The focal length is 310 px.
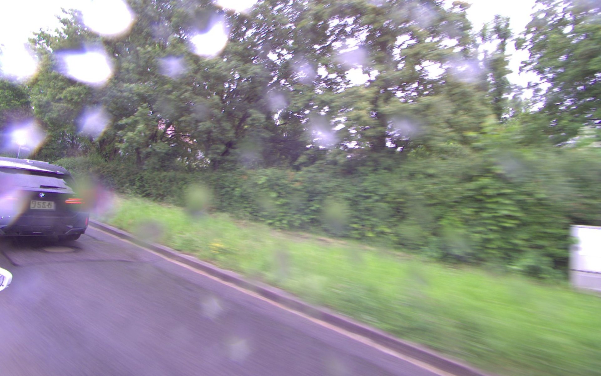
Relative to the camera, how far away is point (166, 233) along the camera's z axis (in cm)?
697

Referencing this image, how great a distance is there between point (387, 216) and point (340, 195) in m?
1.68

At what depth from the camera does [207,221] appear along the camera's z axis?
323 inches

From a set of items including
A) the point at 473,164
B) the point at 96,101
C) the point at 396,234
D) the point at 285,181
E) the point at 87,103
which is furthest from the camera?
the point at 96,101

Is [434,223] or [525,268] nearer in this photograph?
[525,268]

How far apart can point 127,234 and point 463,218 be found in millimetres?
8621

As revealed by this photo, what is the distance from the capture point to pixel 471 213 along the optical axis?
7.96 metres

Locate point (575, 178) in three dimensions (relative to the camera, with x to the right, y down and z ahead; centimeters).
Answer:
(664, -41, 750)

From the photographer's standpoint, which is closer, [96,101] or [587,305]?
[587,305]

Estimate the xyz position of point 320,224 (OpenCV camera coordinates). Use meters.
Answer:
(0.63, 0.93, 10.76)

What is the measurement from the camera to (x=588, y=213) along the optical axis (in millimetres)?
7178

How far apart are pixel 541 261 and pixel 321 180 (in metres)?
6.26

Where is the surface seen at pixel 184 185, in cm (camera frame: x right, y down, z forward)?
(-554, -50, 1457)

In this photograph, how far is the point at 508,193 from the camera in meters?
7.62

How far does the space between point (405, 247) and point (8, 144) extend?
36.1 metres

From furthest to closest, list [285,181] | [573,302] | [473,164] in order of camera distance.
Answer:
[285,181] → [473,164] → [573,302]

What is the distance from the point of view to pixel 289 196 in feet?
36.8

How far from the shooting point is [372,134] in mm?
9713

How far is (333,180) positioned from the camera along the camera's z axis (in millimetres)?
10684

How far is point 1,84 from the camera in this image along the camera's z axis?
93.8ft

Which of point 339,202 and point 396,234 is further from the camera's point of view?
point 339,202

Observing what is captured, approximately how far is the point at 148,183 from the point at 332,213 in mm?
10958

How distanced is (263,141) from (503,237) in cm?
914
